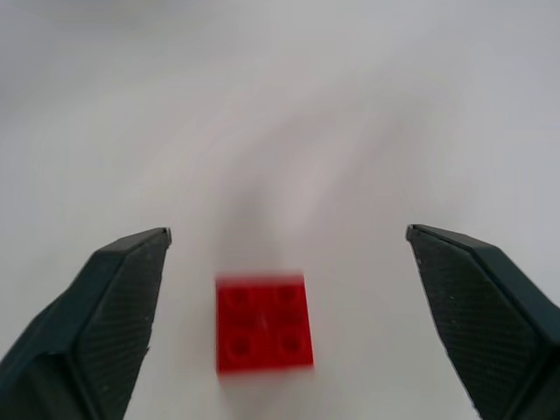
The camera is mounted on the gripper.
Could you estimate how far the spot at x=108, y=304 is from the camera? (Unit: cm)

6.4 centimetres

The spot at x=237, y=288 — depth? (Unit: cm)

12.2 centimetres

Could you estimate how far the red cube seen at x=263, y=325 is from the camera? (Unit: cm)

11.8 centimetres

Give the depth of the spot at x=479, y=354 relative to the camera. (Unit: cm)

7.0 centimetres

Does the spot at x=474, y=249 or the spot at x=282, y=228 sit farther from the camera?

The spot at x=282, y=228

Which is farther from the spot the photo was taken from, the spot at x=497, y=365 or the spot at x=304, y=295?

The spot at x=304, y=295

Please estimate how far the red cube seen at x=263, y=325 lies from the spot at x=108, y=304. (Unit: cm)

6.4 centimetres

